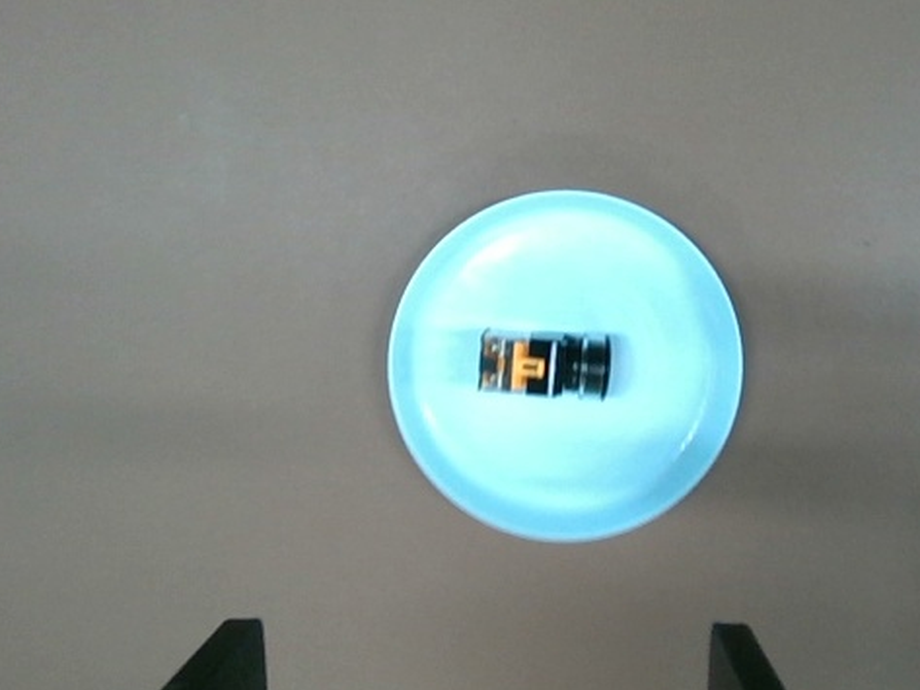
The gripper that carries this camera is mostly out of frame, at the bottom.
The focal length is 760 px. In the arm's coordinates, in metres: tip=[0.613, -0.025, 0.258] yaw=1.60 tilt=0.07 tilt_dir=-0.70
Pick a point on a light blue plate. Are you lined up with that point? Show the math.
Light blue plate: at (565, 467)
Going straight down, the gripper lands at: (538, 428)
Error right in the picture: about 0.015 m
Error up in the picture: about -0.022 m
Picture right, in the arm's axes = (cos(yaw), sin(yaw)) = (cos(1.60), sin(1.60)) = (-0.029, 1.000)
Picture up, in the arm's axes = (-sin(yaw), cos(yaw)) = (-1.000, -0.029)
Move = error right * picture right + error up * picture up = 0.015 * (-0.029, 1.000) + (-0.022) * (-1.000, -0.029) = (0.022, 0.016) m
Target = tip + move = (0.613, -0.025) + (0.022, 0.016) = (0.635, -0.009) m
Distance to move = sqrt(0.022^2 + 0.016^2) = 0.027 m
Lined up (within 0.02 m)? 0.027 >= 0.02, so no
